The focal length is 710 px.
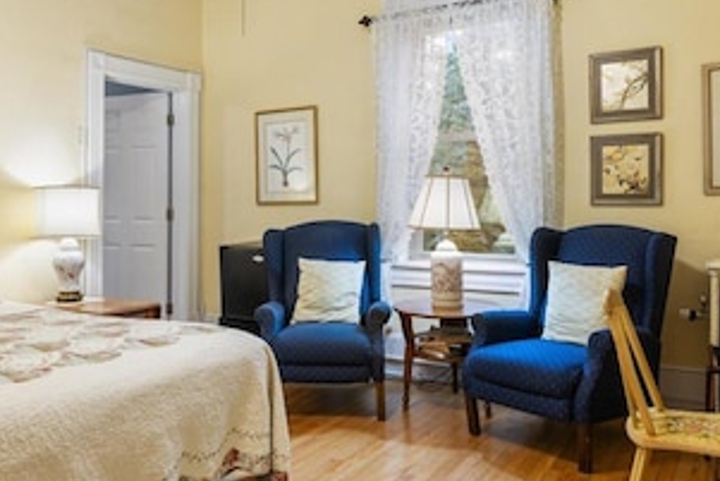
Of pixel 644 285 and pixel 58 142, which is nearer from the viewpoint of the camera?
pixel 644 285

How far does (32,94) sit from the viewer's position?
164 inches

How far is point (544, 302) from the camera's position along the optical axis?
3.93 meters

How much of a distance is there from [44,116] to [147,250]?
4.88ft

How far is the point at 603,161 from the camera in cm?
410

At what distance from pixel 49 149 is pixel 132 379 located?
264 cm

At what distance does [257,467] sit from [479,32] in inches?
115

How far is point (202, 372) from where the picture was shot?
2439 millimetres

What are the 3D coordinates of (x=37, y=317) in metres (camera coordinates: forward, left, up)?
(3.16, 1.49, -0.35)

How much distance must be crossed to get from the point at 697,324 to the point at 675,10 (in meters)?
1.66

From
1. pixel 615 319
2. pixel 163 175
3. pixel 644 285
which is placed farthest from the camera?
pixel 163 175

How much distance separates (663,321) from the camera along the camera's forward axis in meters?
3.91

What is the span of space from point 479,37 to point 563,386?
219cm

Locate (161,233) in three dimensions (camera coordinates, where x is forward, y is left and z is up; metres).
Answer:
(5.37, 1.55, 0.06)

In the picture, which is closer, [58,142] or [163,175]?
[58,142]

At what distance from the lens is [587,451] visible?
321 centimetres

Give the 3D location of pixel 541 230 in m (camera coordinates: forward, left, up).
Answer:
(3.98, -0.97, 0.06)

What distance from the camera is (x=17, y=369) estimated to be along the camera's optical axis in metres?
2.14

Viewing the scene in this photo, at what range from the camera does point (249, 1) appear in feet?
17.1

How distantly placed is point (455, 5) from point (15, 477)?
3.66 m

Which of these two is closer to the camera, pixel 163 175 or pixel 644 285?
pixel 644 285

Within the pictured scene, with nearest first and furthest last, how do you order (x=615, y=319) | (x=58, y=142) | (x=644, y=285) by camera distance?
(x=615, y=319)
(x=644, y=285)
(x=58, y=142)

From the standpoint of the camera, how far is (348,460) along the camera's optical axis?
131 inches
